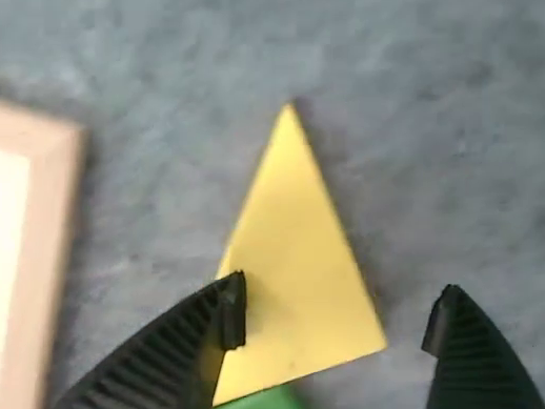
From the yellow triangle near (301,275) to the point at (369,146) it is 1.5 inches.
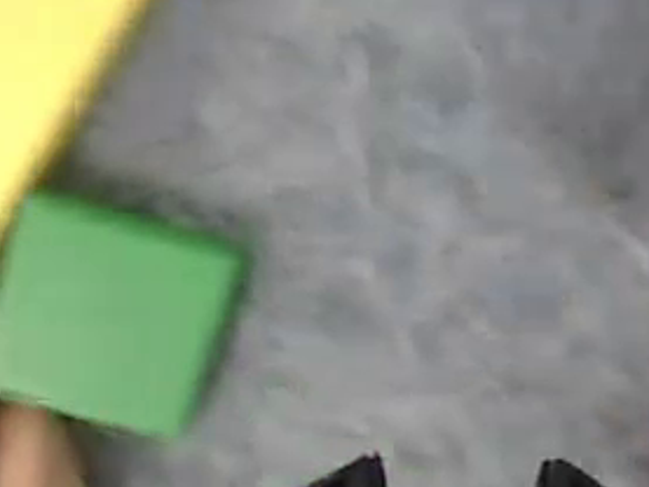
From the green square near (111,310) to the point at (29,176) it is 1.0 inches.
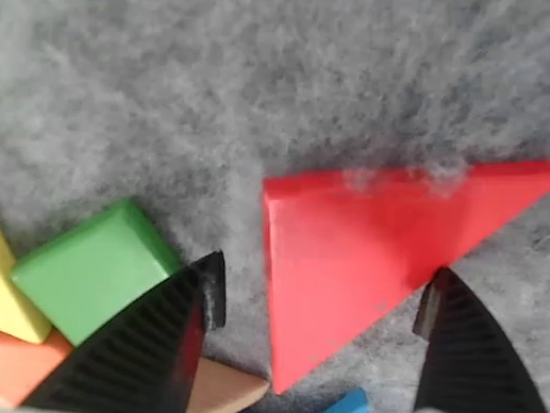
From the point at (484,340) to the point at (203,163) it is 2.8 inches.
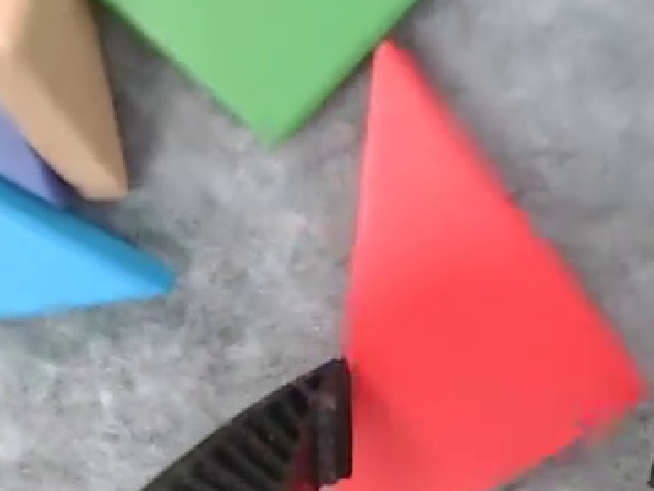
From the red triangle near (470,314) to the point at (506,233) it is 0.6 inches.
